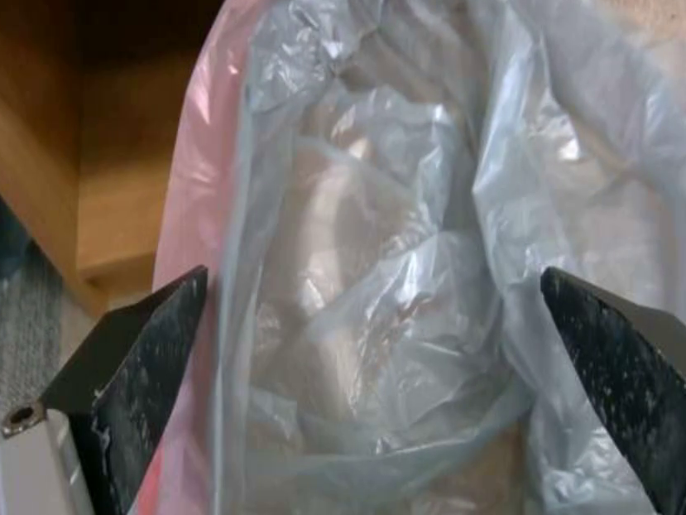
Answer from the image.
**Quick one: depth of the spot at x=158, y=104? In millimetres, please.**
418 mm

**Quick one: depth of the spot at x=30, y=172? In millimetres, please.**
286 mm

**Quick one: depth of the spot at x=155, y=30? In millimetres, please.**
461 mm

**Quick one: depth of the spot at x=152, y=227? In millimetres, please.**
363 mm

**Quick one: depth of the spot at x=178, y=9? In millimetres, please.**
480 mm

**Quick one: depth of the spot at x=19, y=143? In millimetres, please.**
275 mm

